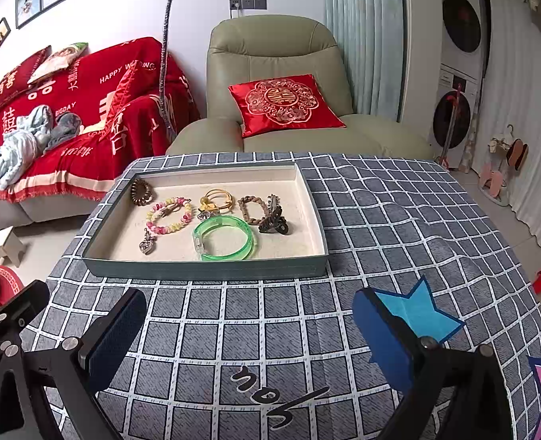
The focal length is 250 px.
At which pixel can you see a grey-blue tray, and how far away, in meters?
[207, 270], 0.243 meters

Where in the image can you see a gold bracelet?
(218, 200)

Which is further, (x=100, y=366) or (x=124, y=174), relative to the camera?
(x=124, y=174)

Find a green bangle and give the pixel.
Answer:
[224,238]

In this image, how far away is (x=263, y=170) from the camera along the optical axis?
40.6cm

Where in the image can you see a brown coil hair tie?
(142,191)

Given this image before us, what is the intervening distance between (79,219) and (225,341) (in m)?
1.47

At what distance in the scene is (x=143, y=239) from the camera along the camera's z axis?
30.1cm

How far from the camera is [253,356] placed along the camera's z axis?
194mm

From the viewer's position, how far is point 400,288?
0.25 meters

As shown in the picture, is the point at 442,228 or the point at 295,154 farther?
the point at 295,154

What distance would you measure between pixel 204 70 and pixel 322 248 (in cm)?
163.1

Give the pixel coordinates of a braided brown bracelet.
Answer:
(251, 210)

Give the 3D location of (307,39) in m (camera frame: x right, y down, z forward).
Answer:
(0.223, -0.974, 1.059)

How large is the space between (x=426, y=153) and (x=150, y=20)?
1.82 metres

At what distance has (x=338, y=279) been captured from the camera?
0.855ft

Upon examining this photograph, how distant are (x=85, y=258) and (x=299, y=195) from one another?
0.32 meters

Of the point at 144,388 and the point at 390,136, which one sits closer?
the point at 144,388

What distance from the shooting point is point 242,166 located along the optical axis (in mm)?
401

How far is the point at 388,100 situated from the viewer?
103.6cm

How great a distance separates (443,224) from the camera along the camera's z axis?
33.4 cm

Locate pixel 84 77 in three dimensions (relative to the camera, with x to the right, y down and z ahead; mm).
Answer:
(-1174, -935, 1030)
